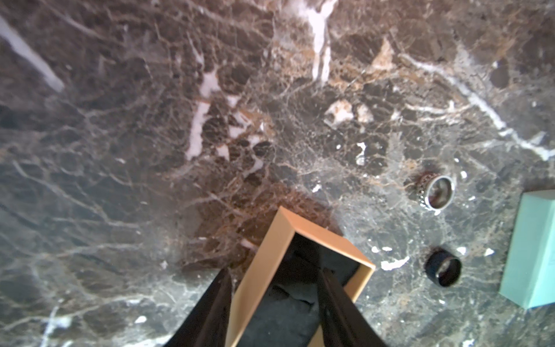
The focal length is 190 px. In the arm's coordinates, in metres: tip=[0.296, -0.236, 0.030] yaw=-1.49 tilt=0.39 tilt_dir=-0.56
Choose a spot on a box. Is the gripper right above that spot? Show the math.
Box: at (290, 224)
Spot straight below the gripper: (272, 278)
Error right in the picture ≈ 0.007 m
Error up in the picture ≈ 0.027 m
Picture right, in the arm's axes = (cos(yaw), sin(yaw)) = (cos(-1.49), sin(-1.49)) = (0.081, -0.997)
Picture up, in the arm's axes = (-sin(yaw), cos(yaw)) = (0.997, 0.081)
Move = error right × picture right + error up × picture up = 0.007 × (0.081, -0.997) + 0.027 × (0.997, 0.081) = (0.027, -0.005) m
Goal = tip + move = (0.296, -0.236) + (0.027, -0.005) = (0.323, -0.241) m
Length of the move = √(0.027² + (-0.005)²) = 0.027 m
Lined up (within 0.02 m)? 0.027 ≥ 0.02, so no
